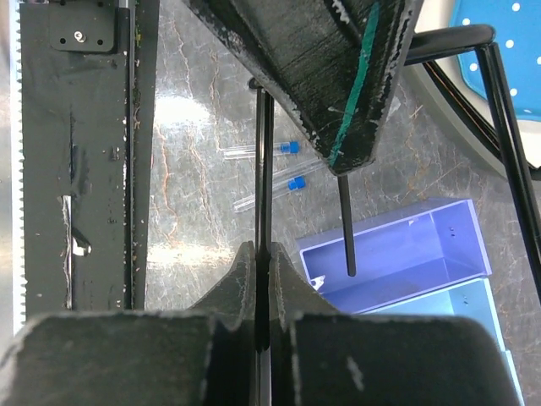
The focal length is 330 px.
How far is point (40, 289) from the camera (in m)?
0.37
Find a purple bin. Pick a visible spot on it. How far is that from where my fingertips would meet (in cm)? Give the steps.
Where the fingertips would meet: pixel (264, 250), depth ≈ 14.9 cm
Purple bin: pixel (423, 247), depth ≈ 37.8 cm
Ahead = object depth - fingertip depth = 37.8 - 14.9 = 22.9 cm
Right of the fingertips ≈ 18.0 cm
Down from the fingertips ≈ 2.9 cm
Total distance = sqrt(ahead^2 + right^2 + down^2) = sqrt(22.9^2 + 18.0^2 + 2.9^2) = 29.3 cm
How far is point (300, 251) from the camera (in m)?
0.31
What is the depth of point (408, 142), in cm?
37.5
